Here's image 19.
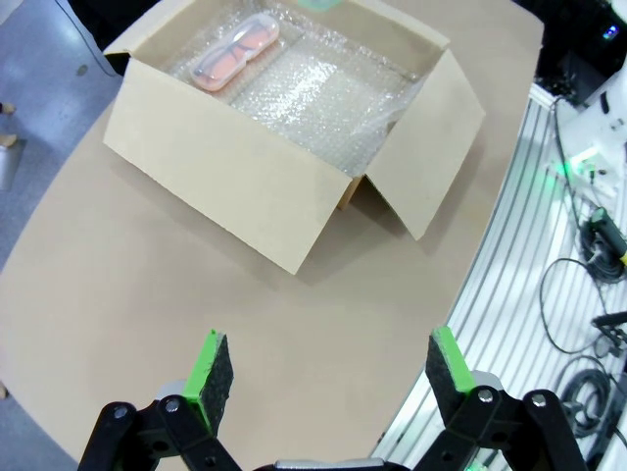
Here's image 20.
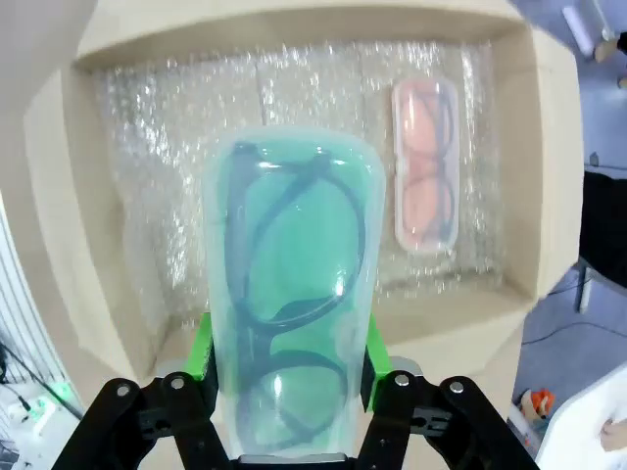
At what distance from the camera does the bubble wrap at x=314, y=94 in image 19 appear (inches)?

~19.4 inches

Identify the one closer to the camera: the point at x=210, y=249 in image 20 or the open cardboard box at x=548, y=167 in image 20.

The point at x=210, y=249 in image 20

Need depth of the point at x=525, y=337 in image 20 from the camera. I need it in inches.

~61.4 inches

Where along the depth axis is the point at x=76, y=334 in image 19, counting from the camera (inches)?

~15.6 inches

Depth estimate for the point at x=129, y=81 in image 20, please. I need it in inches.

~9.4 inches

